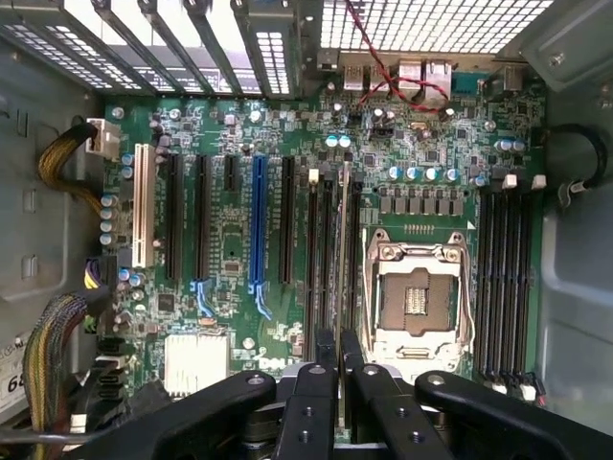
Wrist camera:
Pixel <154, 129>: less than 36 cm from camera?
yes
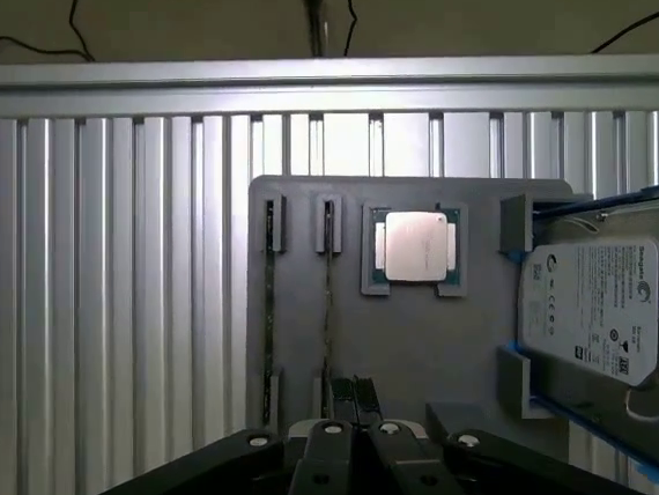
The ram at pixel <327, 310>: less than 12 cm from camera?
no
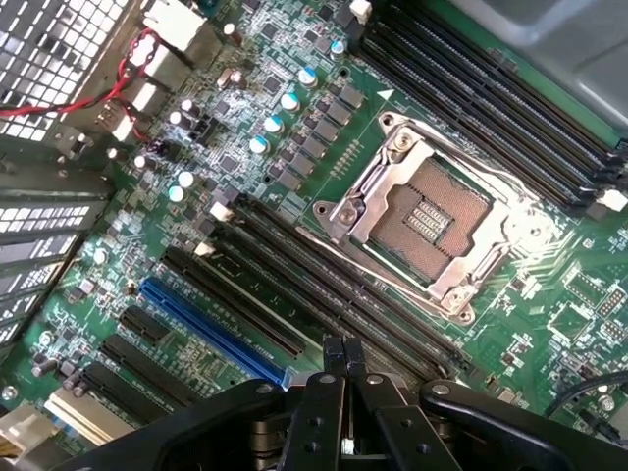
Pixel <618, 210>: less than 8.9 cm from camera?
no
